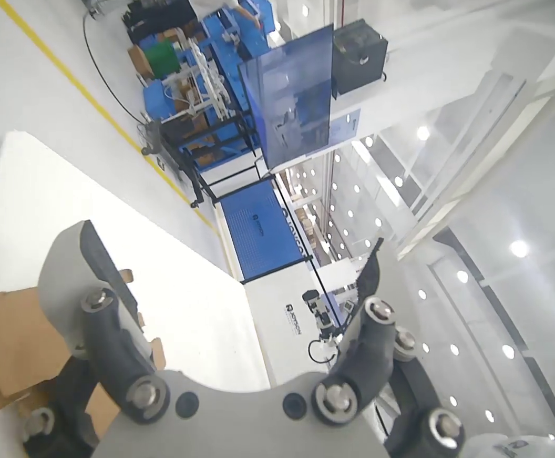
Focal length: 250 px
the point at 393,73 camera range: 3.4 meters
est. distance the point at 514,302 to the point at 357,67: 4.4 meters
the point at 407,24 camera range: 3.5 meters
